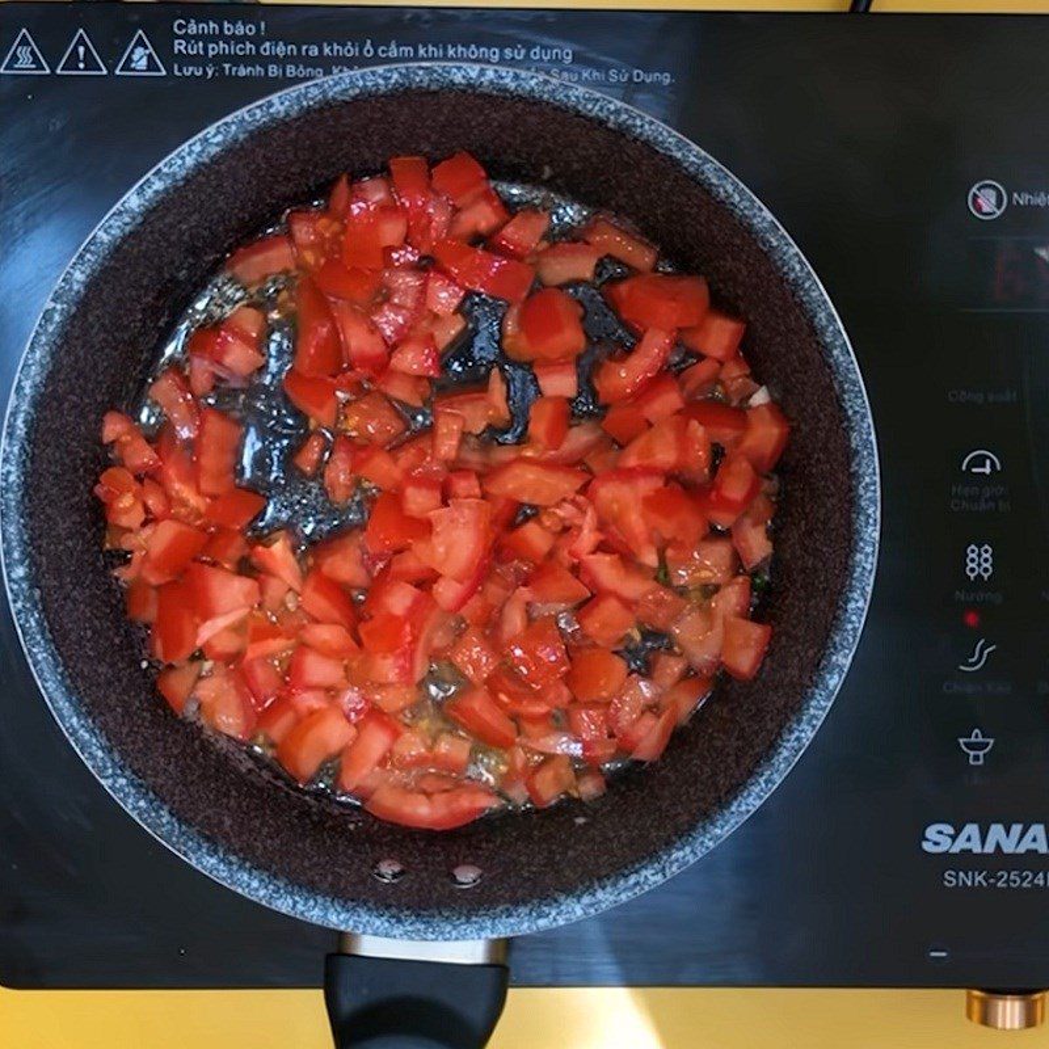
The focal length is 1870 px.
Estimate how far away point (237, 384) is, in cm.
39.9
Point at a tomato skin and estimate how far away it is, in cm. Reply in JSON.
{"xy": [534, 481], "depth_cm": 38.4}
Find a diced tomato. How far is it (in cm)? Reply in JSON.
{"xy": [430, 805], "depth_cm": 39.4}
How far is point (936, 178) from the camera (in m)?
0.388
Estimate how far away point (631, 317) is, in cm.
39.3
